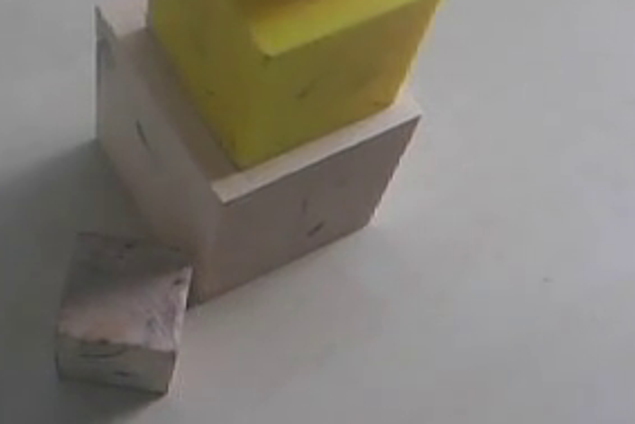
<question>For someone standing opposite the camera and facing it, is the yellow cube at column 281, row 61 to their left or right of the small cube at column 126, row 290?
(A) right
(B) left</question>
<answer>(B)</answer>
<question>In this photo, which way should my eyes move to go from the small cube at column 126, row 290 to the yellow cube at column 281, row 61, left or right?
(A) left
(B) right</question>
<answer>(B)</answer>
<question>If this photo were flipped upside down, would the yellow cube at column 281, row 61 appear below the small cube at column 126, row 290?
(A) no
(B) yes</question>
<answer>(B)</answer>
